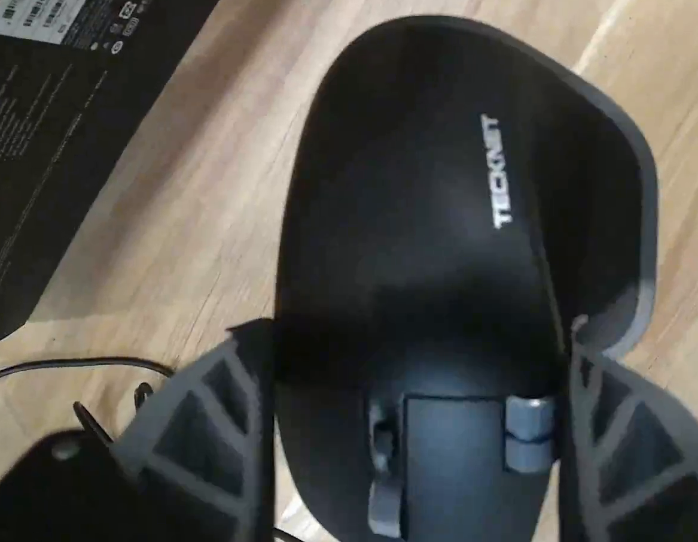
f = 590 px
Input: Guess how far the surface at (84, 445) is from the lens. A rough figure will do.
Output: around 3 inches
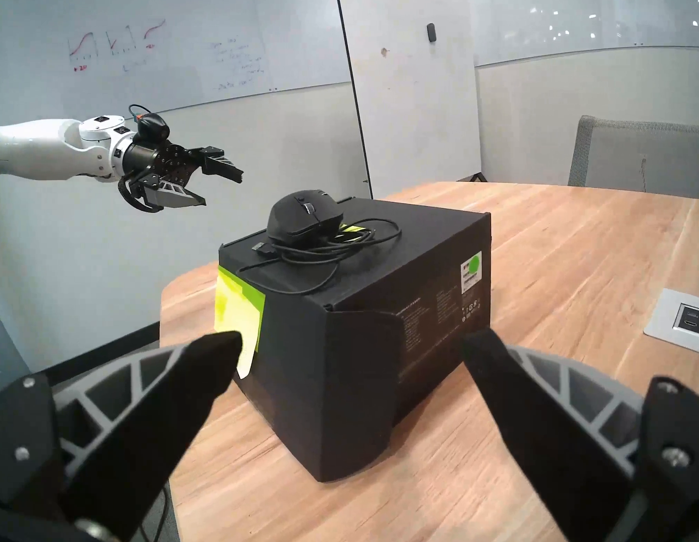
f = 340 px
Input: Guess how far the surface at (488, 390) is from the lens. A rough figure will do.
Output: around 4 inches
